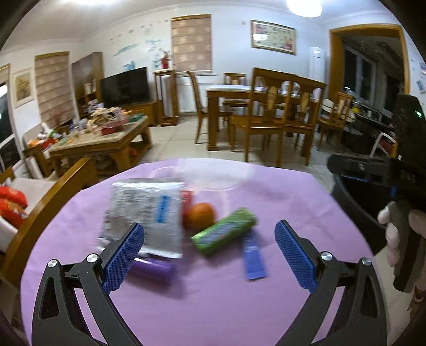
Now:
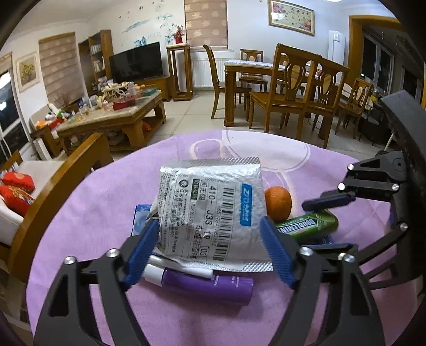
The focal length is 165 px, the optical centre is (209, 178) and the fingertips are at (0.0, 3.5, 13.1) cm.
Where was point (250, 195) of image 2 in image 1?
[166, 203]
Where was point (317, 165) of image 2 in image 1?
[257, 182]
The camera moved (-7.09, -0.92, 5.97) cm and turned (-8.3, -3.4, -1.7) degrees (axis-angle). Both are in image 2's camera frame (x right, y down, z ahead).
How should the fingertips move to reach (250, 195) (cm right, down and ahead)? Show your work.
Match in image 1: (166, 203)
Lens distortion: small
With the camera's turn undone = (166, 203) rotated by (8.3, 3.4, 1.7) degrees = (176, 178)
Disparity in x = 176 - 250 = -74 px
Pixels from centre = 176 - 209 = -33 px
Depth = (focal length × move right - pixels from centre × move ahead) / disparity = (165 × (-7.09) - (-33) × 5.97) / (-74) = (-1169.85 - (-197.01)) / (-74) = -972.84 / (-74) = 13.1 cm
Right of the camera = (x - centre x) × depth / focal length = (250 - 209) × 13.1 / 165 = 3.3 cm
Down from the camera = (y - centre y) × depth / focal length = (195 - 178) × 13.1 / 165 = 1.3 cm
From the fingertips = (right, down, depth) - fingertips = (3.3, 1.3, 13.1) - (0.0, 3.5, 13.1) = (3.3, -2.2, 0.0) cm
Would closing now pinch that exact spot? no
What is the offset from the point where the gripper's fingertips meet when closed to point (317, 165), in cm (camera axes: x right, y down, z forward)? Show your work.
Match in image 1: (257, 182)
Lens distortion: too large to triangulate
Estimated depth ≈ 22.8 cm
Right of the camera ≈ 17.8 cm
Down from the camera ≈ -2.1 cm
From the fingertips = (right, down, depth) - fingertips = (17.8, -2.1, 22.8) - (0.0, 3.5, 13.1) = (17.8, -5.6, 9.7) cm
Would closing now pinch that exact spot? no
